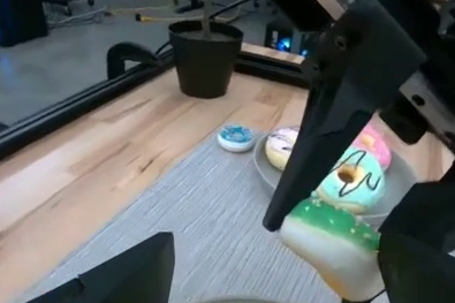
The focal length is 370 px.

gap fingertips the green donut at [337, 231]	0.020 m
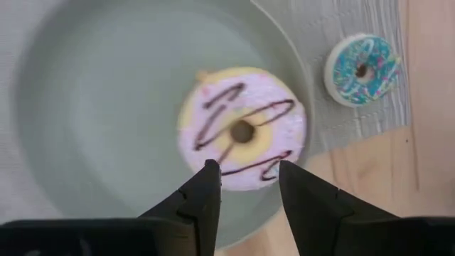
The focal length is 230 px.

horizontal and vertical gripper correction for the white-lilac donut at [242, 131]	left 0.002 m, up 0.004 m
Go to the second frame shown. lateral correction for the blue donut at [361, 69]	right
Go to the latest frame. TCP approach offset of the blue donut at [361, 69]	0.065 m
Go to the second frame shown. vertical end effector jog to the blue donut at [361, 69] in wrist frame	up 0.039 m
